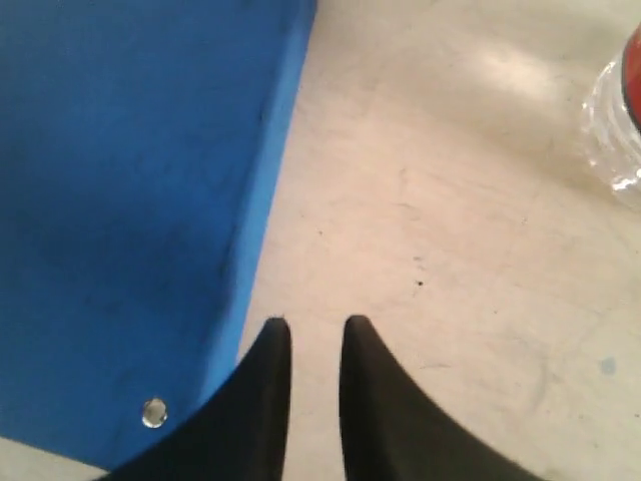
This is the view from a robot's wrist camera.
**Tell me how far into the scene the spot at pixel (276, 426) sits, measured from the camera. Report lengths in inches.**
Close to 3.0 in.

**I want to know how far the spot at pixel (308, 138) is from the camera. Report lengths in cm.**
Roughly 18.3 cm from the viewpoint.

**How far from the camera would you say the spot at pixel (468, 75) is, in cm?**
I'd say 18.0 cm.

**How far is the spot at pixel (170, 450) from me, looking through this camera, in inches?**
2.6 in, roughly.

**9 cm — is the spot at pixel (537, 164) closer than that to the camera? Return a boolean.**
False

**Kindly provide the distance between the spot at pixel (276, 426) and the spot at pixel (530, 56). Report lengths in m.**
Roughly 0.159 m.

